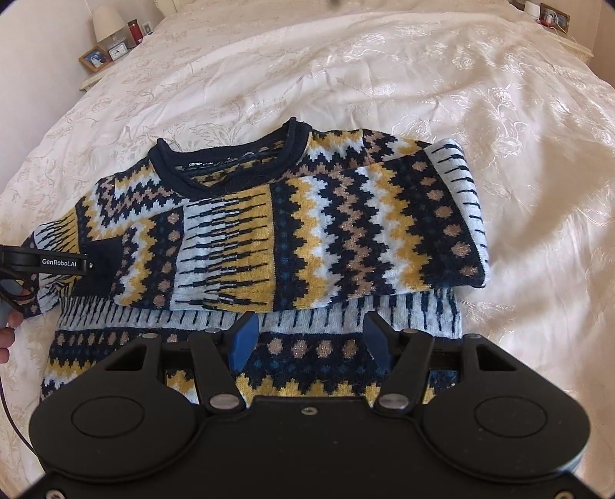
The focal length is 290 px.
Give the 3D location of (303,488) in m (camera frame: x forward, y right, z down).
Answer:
(0.034, -0.001, 0.038)

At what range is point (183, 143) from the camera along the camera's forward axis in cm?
32.5

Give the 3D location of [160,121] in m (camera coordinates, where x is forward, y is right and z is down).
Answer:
(0.375, -0.239, -0.207)

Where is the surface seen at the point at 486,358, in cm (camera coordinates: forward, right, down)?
(7.4, 5.6, 3.4)

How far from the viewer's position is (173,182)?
0.294m

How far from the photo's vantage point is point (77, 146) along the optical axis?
427mm

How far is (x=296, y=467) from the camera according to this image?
0.039 meters

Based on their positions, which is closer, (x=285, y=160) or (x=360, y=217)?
(x=360, y=217)

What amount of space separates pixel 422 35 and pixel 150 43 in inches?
37.67

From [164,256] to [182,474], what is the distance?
237mm

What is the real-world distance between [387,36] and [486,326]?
56.5 centimetres

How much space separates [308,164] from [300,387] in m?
0.202

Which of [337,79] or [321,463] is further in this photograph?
[337,79]

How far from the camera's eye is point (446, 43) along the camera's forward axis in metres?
0.443

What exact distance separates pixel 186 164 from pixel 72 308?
0.220 m

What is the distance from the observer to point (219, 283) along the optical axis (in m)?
0.218

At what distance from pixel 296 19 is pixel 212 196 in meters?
0.753

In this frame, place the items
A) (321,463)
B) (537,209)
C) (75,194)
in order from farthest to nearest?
(75,194)
(537,209)
(321,463)

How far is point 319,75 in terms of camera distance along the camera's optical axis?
350 mm

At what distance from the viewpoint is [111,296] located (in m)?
0.230

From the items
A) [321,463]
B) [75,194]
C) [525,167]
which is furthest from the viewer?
[75,194]

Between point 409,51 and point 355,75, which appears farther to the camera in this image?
point 409,51

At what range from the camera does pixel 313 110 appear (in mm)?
312
